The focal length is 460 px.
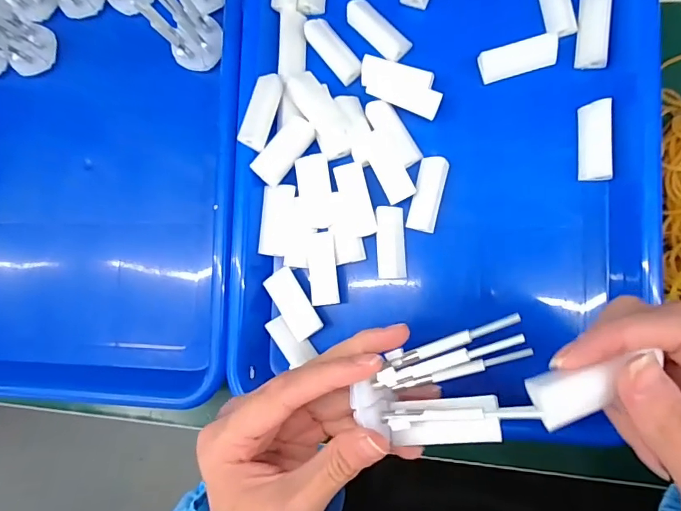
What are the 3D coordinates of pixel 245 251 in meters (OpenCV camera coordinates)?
(-0.060, -0.003, 0.292)

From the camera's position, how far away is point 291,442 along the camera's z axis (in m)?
0.23

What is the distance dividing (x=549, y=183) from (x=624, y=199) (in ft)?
0.14

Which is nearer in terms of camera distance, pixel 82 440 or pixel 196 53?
pixel 196 53

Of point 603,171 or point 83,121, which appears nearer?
point 603,171

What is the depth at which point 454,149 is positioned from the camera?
29.4cm

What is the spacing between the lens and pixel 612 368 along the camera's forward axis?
15.6 centimetres

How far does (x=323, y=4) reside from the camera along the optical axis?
1.025 ft

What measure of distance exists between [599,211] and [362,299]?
155mm

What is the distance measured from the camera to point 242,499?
192 mm

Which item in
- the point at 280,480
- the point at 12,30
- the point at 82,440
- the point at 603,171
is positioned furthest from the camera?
the point at 82,440

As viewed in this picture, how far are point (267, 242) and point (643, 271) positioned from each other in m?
0.22

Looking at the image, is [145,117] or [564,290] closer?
[564,290]

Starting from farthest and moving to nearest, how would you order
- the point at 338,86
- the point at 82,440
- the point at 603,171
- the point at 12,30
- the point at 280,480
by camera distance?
the point at 82,440
the point at 12,30
the point at 338,86
the point at 603,171
the point at 280,480

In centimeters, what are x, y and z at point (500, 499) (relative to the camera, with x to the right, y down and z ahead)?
(10.8, 16.4, 30.2)

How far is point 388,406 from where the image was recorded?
200 millimetres

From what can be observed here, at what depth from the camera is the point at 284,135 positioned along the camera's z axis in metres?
0.29

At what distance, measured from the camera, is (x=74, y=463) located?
1369 mm

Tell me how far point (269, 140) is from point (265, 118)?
0.01 m

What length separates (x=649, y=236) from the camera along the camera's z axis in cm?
24.4

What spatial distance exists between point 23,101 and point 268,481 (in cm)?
34.8

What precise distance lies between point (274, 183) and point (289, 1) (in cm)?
12.2

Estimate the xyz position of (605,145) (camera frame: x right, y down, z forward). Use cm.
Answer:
(15.7, -6.5, 26.3)
